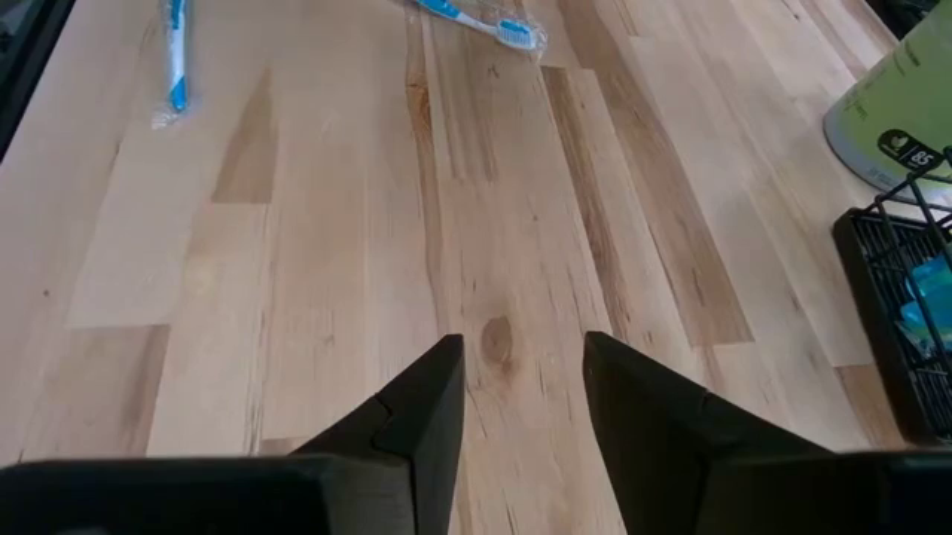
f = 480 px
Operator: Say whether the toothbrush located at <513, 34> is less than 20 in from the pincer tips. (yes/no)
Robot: Yes.
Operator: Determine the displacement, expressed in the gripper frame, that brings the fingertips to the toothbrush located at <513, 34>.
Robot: 0.4 in right, 3.8 in up, 12.7 in forward.
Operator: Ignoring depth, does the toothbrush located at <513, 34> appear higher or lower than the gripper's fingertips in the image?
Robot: Higher.
